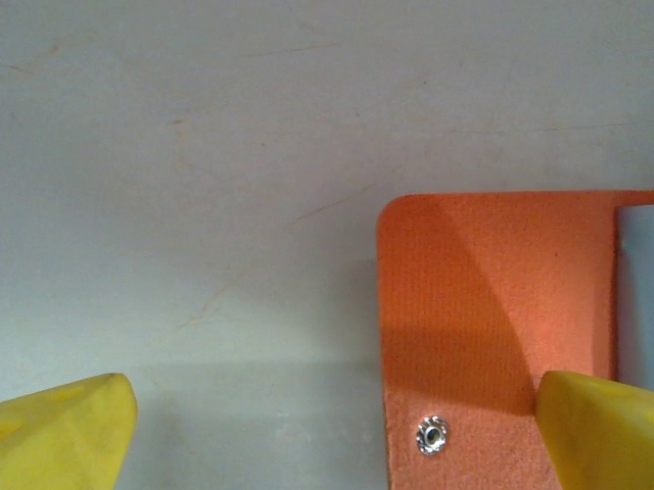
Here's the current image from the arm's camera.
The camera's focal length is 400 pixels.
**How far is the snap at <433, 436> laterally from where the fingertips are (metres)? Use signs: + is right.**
0.023

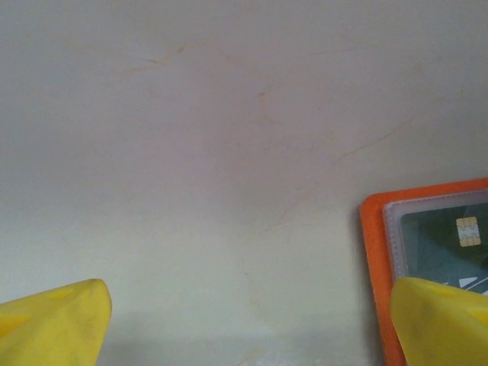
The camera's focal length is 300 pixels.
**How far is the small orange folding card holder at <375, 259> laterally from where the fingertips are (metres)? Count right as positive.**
0.054

